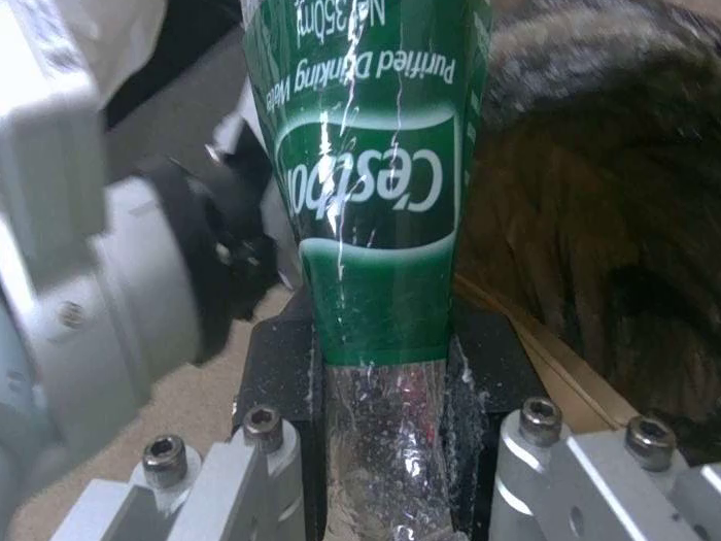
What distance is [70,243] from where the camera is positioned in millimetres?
168

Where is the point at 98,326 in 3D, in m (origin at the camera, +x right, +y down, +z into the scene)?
(-0.098, 0.016, 0.179)

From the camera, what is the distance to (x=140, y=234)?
7.69 inches

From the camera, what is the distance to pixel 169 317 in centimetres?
19.8

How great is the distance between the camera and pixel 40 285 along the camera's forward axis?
170mm

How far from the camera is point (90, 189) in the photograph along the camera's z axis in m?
0.160

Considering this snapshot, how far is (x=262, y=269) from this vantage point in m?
0.229

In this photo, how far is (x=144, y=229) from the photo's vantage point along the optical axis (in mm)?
197

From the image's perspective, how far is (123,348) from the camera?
0.186m

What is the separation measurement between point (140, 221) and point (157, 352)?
0.041 meters

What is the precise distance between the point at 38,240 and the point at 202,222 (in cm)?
6.4

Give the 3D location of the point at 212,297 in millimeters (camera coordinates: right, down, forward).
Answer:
(-64, 9, 211)

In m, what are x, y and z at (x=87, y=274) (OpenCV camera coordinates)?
(-0.101, 0.001, 0.178)

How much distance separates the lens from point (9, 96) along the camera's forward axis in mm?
134
